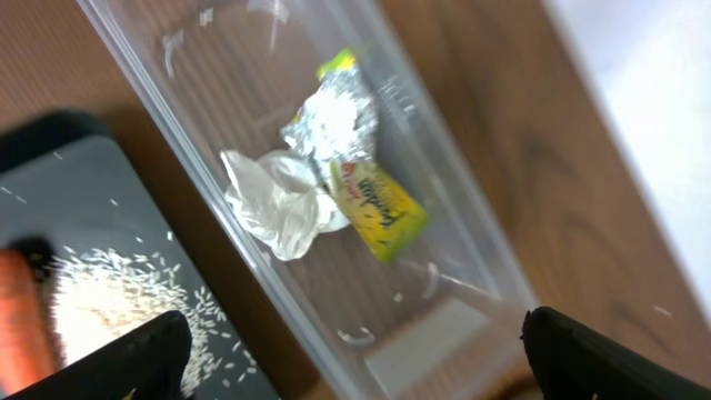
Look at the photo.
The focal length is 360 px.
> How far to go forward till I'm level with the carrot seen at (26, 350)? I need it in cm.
About 8.8 centimetres along the axis.
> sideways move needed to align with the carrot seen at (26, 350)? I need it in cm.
Close to 20.6 centimetres to the left.
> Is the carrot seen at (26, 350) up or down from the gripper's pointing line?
You'd move down.
